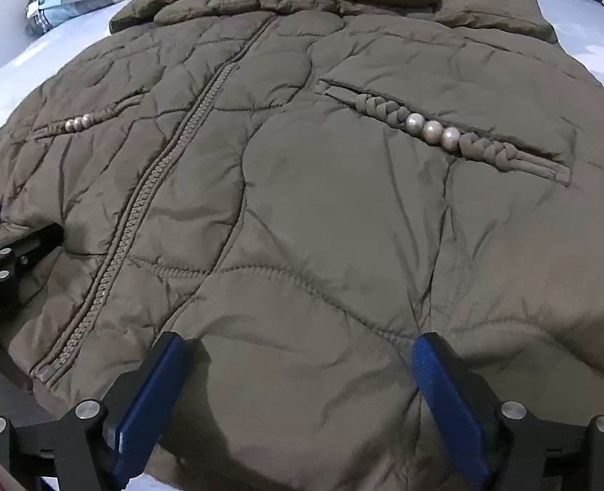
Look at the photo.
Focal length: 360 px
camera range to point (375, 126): 153 millimetres
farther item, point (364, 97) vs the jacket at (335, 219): point (364, 97)
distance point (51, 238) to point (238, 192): 109 millimetres
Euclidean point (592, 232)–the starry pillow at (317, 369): not visible
